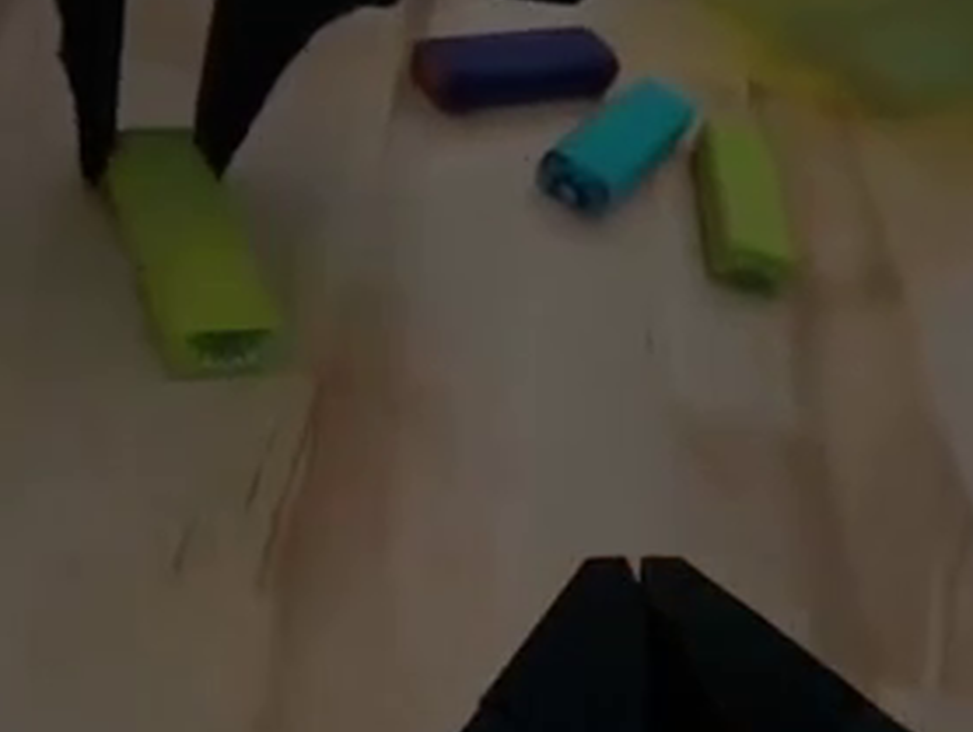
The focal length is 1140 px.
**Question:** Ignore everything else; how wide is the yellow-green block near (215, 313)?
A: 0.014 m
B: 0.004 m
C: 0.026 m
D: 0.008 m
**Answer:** C: 0.026 m

